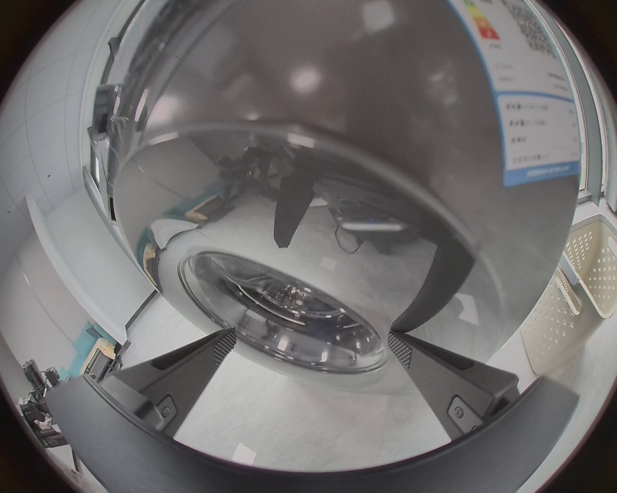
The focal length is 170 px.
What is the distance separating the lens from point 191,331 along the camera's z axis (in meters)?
0.29
